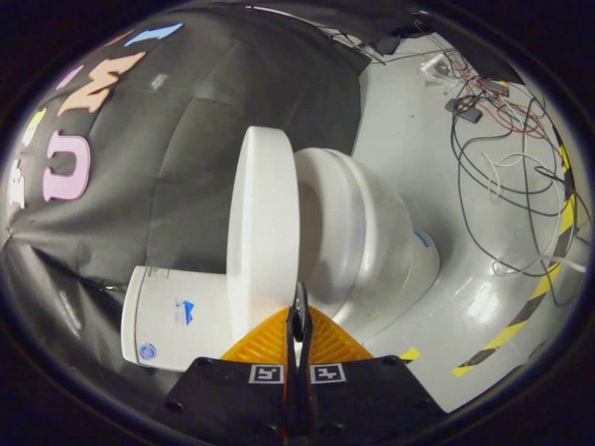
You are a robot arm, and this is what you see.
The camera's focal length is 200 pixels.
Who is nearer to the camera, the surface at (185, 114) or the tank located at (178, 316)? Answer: tank located at (178, 316)
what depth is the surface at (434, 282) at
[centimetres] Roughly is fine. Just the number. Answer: 28
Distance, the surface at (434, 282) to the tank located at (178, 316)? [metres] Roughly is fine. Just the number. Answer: 0.53
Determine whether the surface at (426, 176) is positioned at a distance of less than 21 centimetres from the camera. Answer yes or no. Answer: No.
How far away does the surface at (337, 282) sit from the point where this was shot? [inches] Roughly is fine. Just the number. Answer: 5
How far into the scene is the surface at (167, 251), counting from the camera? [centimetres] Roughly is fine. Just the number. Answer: 54
